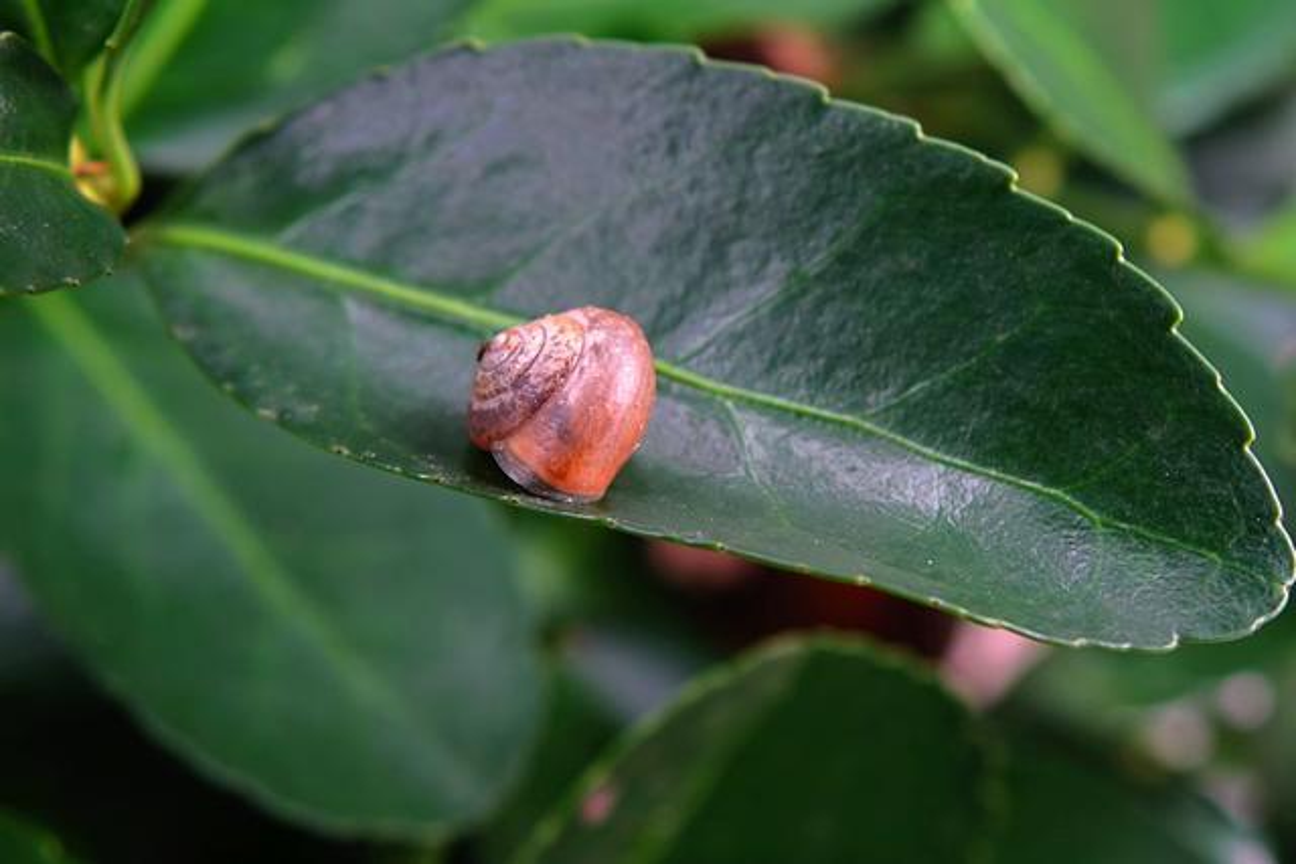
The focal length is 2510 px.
Operator: Measure the width of the snail shell at (563, 401) from the image. Report lengths in cm. Reply in plain English.
Robot: I'd estimate 1.2 cm.
Operator: How much distance separates the camera from the snail shell at (563, 401) in cm? Reply in plain English.
Robot: Roughly 15.9 cm.
